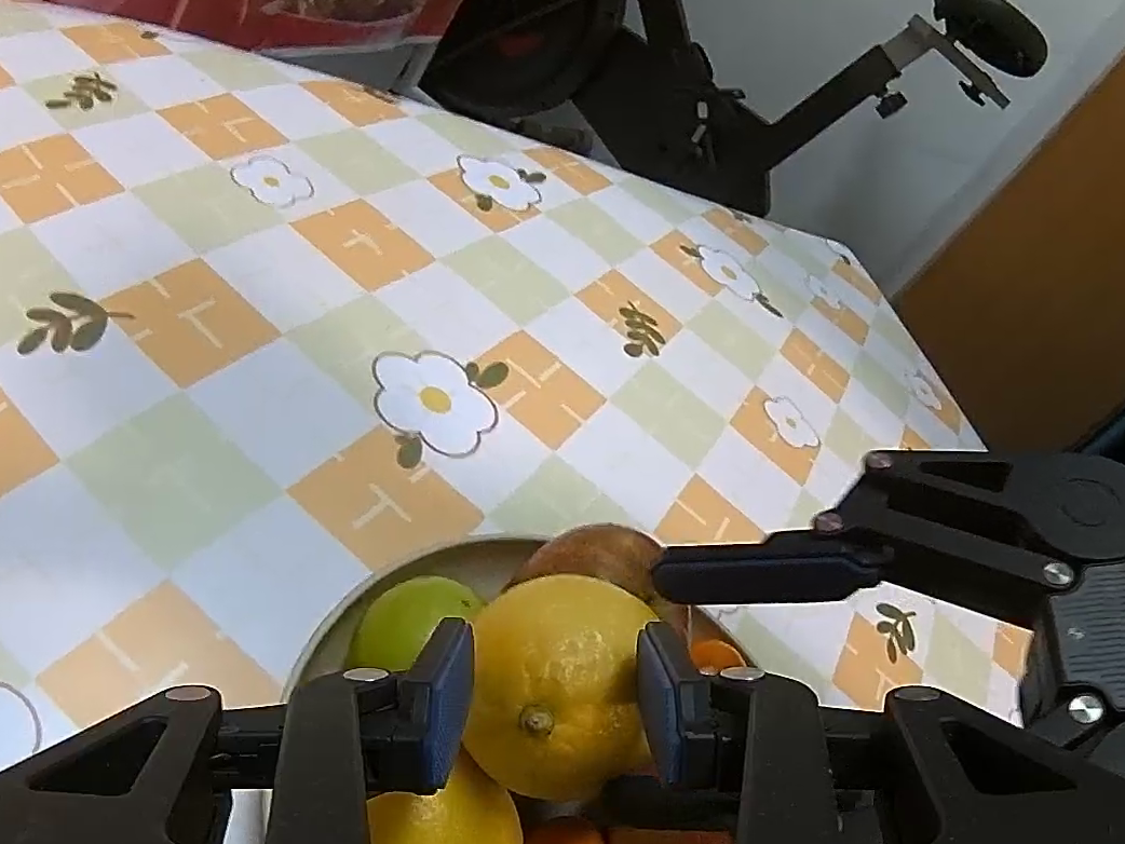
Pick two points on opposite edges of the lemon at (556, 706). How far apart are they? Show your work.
Real span ≈ 5.0 cm
Endpoints: (549, 800), (567, 574)
Apparent span = √((567 − 549)² + (800 − 574)²) = 227 px
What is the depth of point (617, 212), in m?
0.528
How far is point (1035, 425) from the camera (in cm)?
91.8
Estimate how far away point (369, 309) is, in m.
0.345
